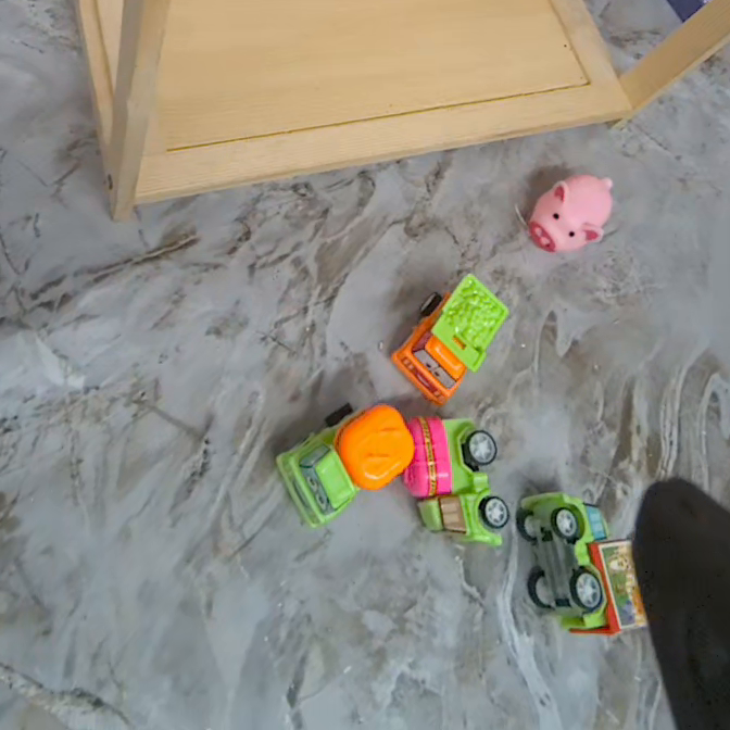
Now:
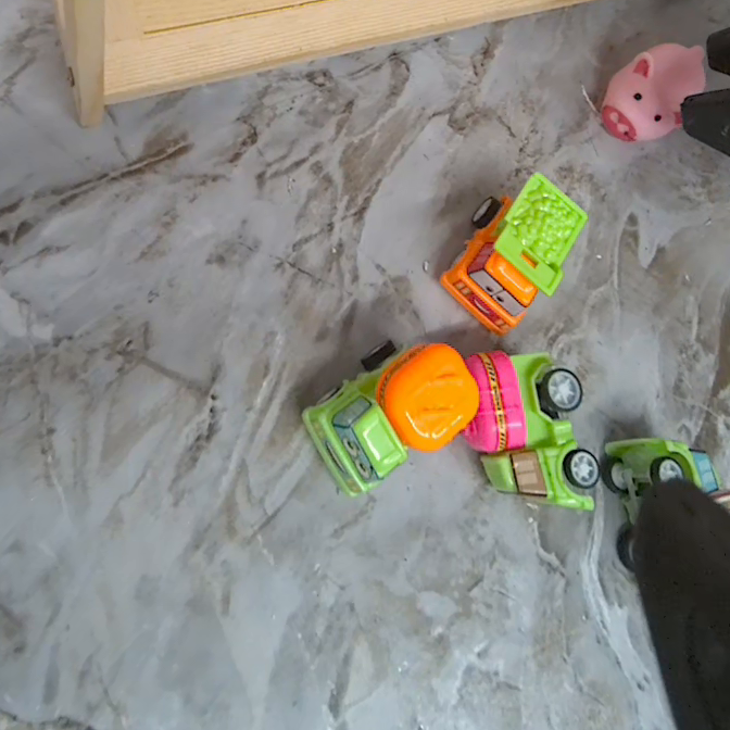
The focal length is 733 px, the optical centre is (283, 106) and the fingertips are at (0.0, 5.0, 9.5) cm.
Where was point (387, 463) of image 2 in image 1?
[339, 497]
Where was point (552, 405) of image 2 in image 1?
[472, 460]
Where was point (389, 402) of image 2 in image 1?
[343, 448]
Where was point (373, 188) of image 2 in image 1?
[341, 280]
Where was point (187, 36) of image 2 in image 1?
[201, 153]
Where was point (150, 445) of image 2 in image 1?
[155, 477]
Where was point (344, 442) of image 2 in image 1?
[307, 480]
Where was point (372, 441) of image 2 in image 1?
[328, 479]
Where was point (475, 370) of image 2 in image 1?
[413, 428]
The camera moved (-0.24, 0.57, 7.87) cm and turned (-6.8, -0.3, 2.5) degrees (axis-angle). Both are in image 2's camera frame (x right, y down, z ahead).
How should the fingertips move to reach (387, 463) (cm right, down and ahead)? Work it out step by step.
Same point in image 1: (339, 497)
Lens distortion: small, but non-square pixels can throw off triangulation
Depth ≈ 22.3 cm
Right of the camera ≈ 3.2 cm
Down from the camera ≈ 10.1 cm
Offset = (right, down, depth) - fingertips = (3.2, 10.1, 22.3) - (0.0, 5.0, 9.5) = (3.2, 5.1, 12.8) cm
Between the fingers? no
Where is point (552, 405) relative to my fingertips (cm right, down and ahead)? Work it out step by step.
Same point in image 1: (472, 460)
Lens distortion: small
Corrected for the turn = (472, 460) rotated by (6.8, 0.3, -2.5) degrees = (480, 350)
Parallax in x = 480 - 552 = -72 px
Pixels from centre = 480 - 283 = 197 px
Depth = (focal length × move right - pixels from centre × move ahead) / parallax = (733 × (-0.24) - 197 × 7.87) / (-72) = (-175.92 - 1550.39) / (-72) = -1726.31 / (-72) = 24.0 cm
Right of the camera ≈ 8.8 cm
Down from the camera ≈ 9.2 cm
Offset = (right, down, depth) - fingertips = (8.8, 9.2, 24.0) - (0.0, 5.0, 9.5) = (8.8, 4.2, 14.5) cm
Between the fingers? no
